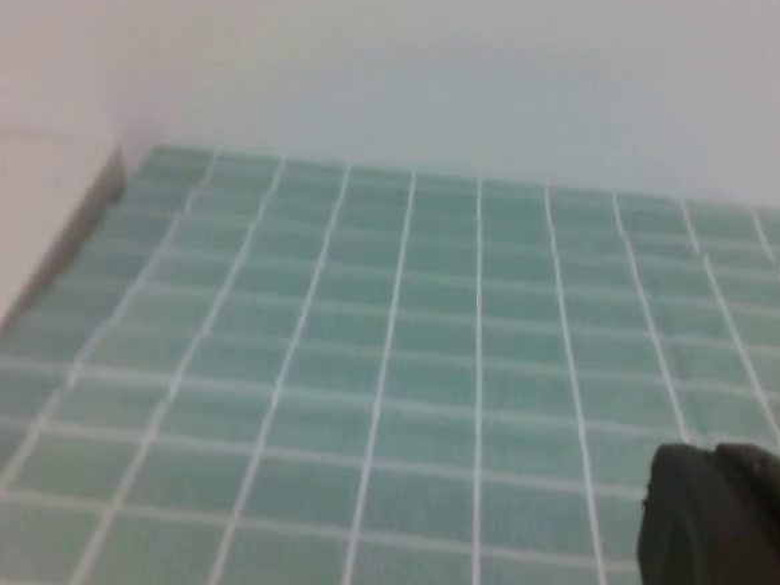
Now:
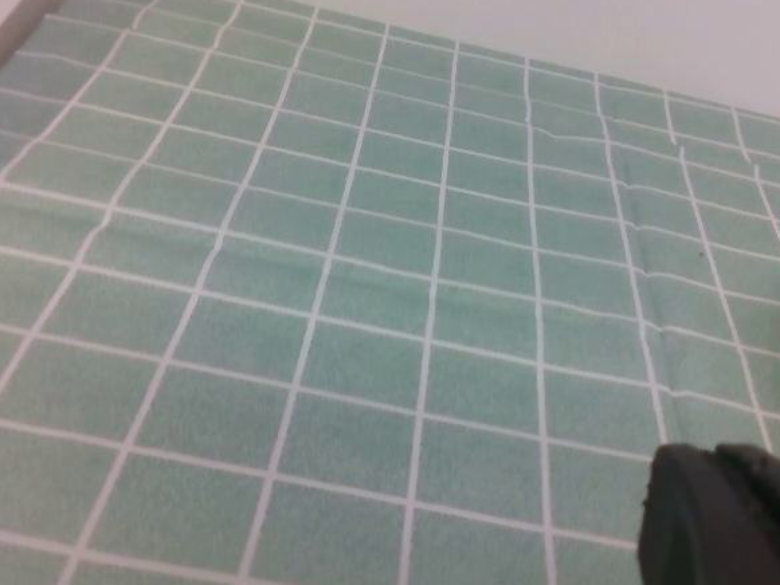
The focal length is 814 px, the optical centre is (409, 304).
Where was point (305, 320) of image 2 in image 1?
[360, 467]
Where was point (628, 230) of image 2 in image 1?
[662, 342]
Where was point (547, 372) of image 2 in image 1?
[596, 495]
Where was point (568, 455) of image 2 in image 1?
[626, 579]
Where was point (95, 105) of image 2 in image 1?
[156, 286]
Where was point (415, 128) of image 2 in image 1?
[447, 267]
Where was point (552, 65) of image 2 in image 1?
[571, 190]
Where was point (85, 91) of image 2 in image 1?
[145, 274]
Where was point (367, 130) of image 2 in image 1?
[402, 276]
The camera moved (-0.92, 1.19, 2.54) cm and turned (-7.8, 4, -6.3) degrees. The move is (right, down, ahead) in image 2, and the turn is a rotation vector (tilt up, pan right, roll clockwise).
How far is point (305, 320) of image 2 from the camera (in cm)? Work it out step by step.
In image 1: (360, 467)
Lens distortion: small
Corrected for the turn = (360, 467) rotated by (7.8, -4, 6.3) degrees = (293, 346)
Parallax in y = 346 - 320 = 26 px
Pixels from centre = 346 - 304 = 42 px
Depth = (focal length * move down - pixels from centre * move ahead) / parallax = (814 * 1.19 - 42 * 2.54) / 26 = (968.66 - 106.68) / 26 = 861.98 / 26 = 33.2 cm
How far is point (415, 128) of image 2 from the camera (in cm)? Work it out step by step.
In image 1: (447, 267)
Lens distortion: small
Corrected for the turn = (447, 267) rotated by (7.8, -4, 6.3) degrees = (400, 156)
Parallax in y = 156 - 128 = 28 px
Pixels from centre = 156 - 304 = -148 px
Depth = (focal length * move down - pixels from centre * move ahead) / parallax = (814 * 1.19 - (-148) * 2.54) / 28 = (968.66 - (-375.92)) / 28 = 1344.58 / 28 = 48.0 cm
